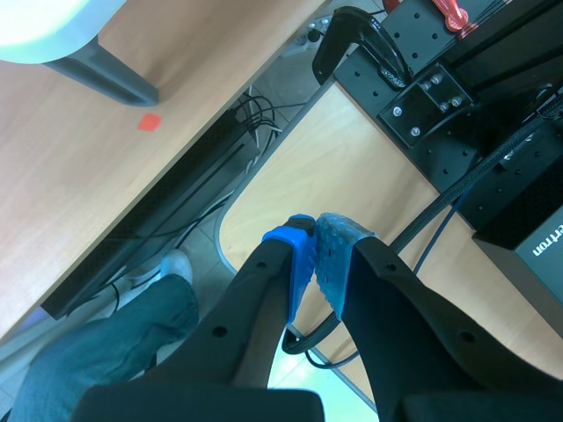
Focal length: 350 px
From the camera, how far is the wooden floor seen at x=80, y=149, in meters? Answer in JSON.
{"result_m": 0.412}
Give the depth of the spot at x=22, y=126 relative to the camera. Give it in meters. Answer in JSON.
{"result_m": 0.408}
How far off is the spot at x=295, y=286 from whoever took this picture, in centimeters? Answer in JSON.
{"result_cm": 11.1}
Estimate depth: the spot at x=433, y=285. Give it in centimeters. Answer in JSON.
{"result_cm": 42.5}
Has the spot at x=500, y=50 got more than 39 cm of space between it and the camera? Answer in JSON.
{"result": false}
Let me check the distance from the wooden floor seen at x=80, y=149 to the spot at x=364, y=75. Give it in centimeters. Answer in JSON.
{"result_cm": 34.5}
